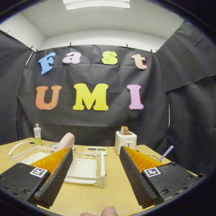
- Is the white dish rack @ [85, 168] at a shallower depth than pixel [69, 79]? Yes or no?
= yes
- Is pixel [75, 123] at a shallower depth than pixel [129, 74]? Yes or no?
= yes
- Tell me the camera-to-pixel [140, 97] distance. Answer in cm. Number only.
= 101.4
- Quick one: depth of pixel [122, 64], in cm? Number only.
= 106.7
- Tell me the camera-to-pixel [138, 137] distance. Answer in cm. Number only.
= 95.0
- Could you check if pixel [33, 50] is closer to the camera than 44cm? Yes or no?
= no
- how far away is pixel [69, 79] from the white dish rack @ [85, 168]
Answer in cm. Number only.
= 92.4
